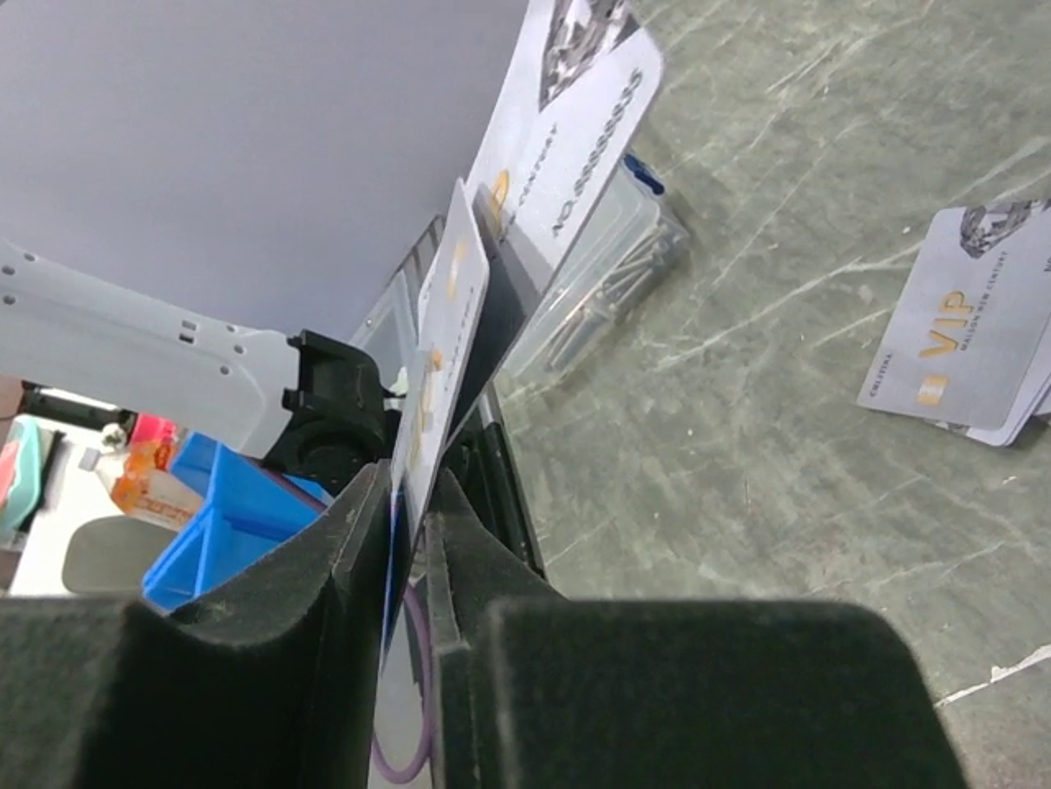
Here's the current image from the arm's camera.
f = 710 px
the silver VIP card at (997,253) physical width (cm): 5.2
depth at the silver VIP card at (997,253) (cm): 25.6
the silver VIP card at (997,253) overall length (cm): 8.6
